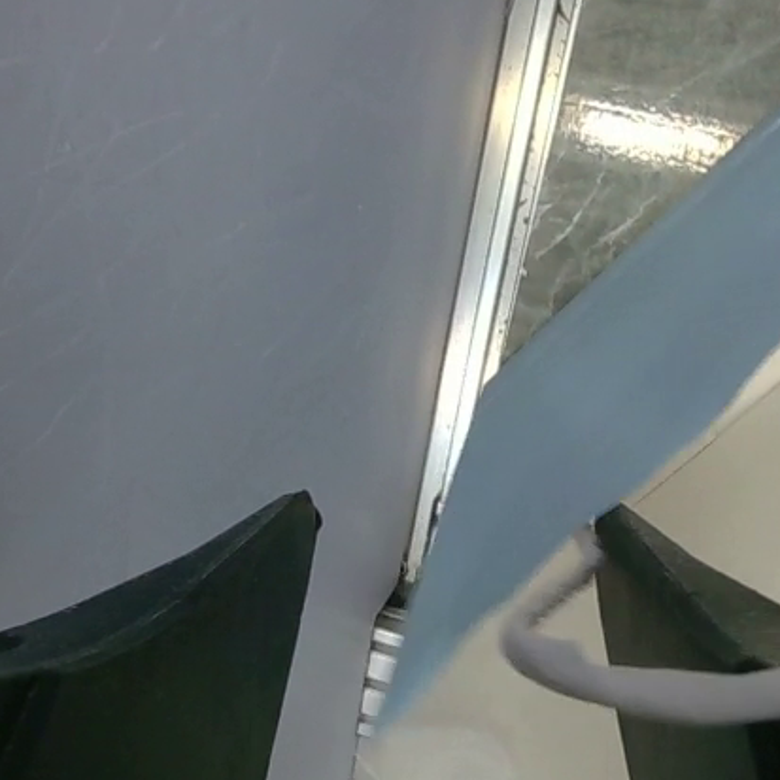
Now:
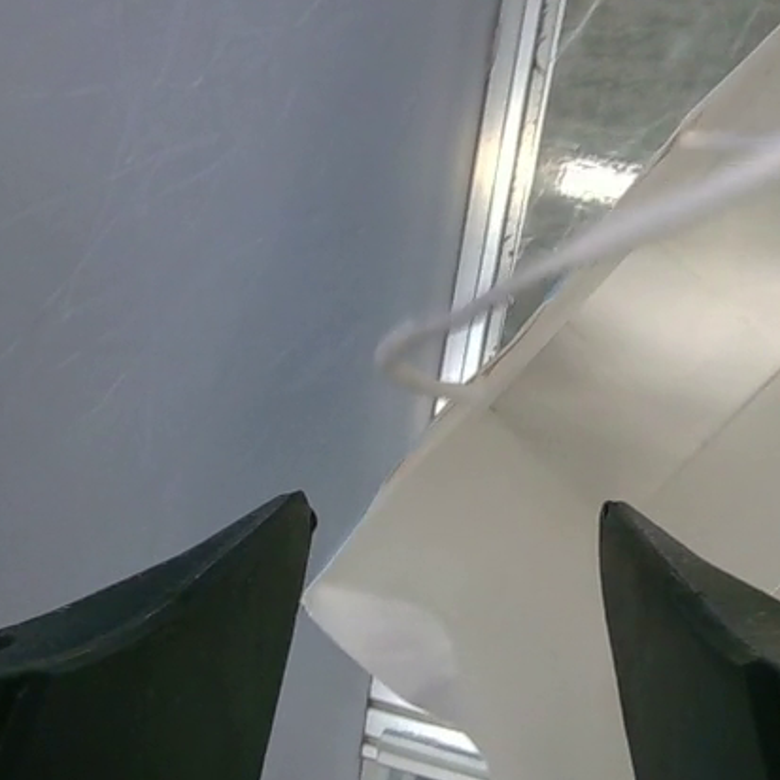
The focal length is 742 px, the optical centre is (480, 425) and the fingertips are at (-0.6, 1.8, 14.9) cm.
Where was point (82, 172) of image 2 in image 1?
[2, 166]
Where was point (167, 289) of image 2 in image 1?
[125, 293]
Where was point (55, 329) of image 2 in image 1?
out of view
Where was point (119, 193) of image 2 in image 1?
[56, 187]
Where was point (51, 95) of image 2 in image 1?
out of view
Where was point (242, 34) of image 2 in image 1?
out of view
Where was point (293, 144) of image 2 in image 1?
[277, 113]
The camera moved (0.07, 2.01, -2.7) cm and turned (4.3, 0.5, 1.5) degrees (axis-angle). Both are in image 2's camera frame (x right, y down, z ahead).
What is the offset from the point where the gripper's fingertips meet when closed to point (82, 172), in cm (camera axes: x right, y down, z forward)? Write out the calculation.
Same point in image 1: (2, 166)
Lens distortion: small
With the camera's turn undone = (2, 166) rotated by (-4.3, -0.5, -1.5) degrees = (-2, 238)
Shift in x = -2 - 82 = -84 px
Pixels from centre = -2 - 480 = -482 px
Depth = (focal length × move right - pixels from centre × move ahead) / shift = (742 × 0.07 - (-482) × (-2.7)) / (-84) = (51.94 - 1301.4) / (-84) = -1249.46 / (-84) = 14.9 cm
Right of the camera = (x - centre x) × depth / focal length = (82 - 480) × 14.9 / 742 = -8.0 cm
Down from the camera = (y - centre y) × depth / focal length = (172 - 425) × 14.9 / 742 = -5.1 cm
From the fingertips = (right, down, depth) - fingertips = (-8.0, -5.1, 14.9) - (-0.6, 1.8, 14.9) = (-7.4, -6.9, 0.0) cm
Between the fingers? no
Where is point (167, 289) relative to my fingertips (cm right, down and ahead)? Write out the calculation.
Same point in image 1: (125, 293)
Lens distortion: small
With the camera's turn undone = (125, 293) rotated by (-4.3, -0.5, -1.5) degrees = (118, 359)
Shift in y = 359 - 289 = 70 px
Pixels from centre = 359 - 425 = -66 px
Depth = (focal length × move down - pixels from centre × move ahead) / shift = (742 × 2.01 - (-66) × (-2.7)) / 70 = (1491.42 - 178.2) / 70 = 1313.22 / 70 = 18.8 cm
Right of the camera = (x - centre x) × depth / focal length = (167 - 480) × 18.8 / 742 = -7.9 cm
Down from the camera = (y - centre y) × depth / focal length = (289 - 425) × 18.8 / 742 = -3.4 cm
From the fingertips = (right, down, depth) - fingertips = (-7.9, -3.4, 18.8) - (-0.6, 1.8, 14.9) = (-7.3, -5.2, 3.9) cm
Between the fingers? no
